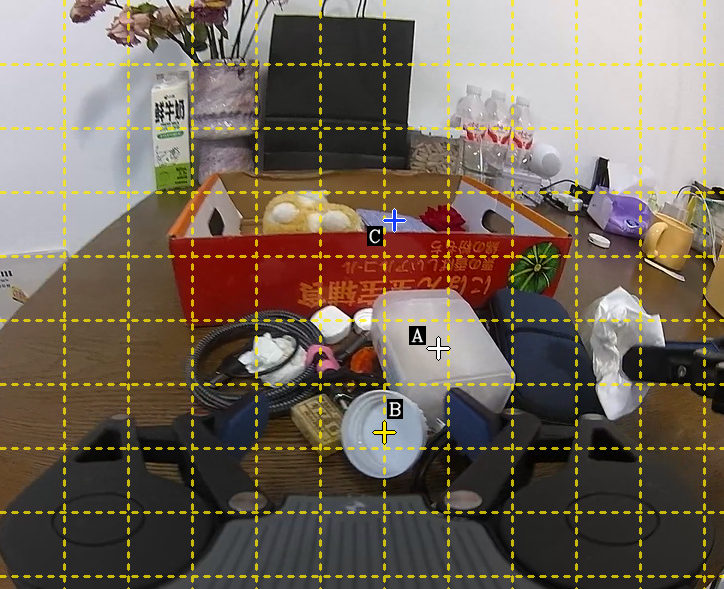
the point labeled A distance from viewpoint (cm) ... 19.4
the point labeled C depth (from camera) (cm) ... 38.3
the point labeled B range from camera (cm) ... 15.8
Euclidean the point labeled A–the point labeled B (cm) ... 5.8
